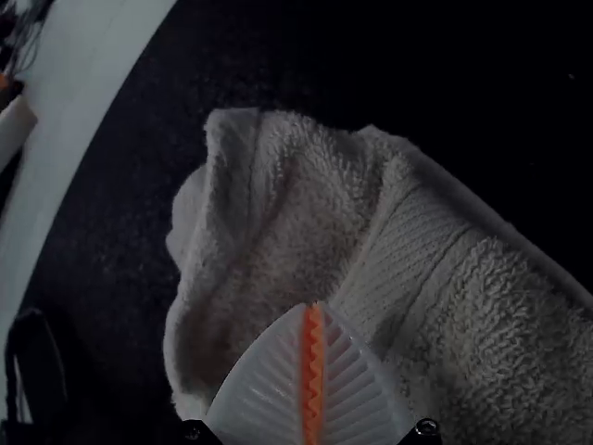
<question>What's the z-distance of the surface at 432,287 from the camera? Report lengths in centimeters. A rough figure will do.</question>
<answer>Close to 14 cm.</answer>
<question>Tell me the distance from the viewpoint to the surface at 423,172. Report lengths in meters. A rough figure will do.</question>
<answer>About 0.16 m from the camera.</answer>
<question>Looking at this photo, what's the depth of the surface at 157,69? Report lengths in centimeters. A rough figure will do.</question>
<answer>35 cm or so.</answer>
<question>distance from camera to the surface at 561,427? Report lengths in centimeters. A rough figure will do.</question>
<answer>Roughly 12 cm from the viewpoint.</answer>
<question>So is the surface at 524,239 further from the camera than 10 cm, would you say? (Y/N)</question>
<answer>Y</answer>
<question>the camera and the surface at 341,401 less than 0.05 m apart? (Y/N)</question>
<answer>N</answer>
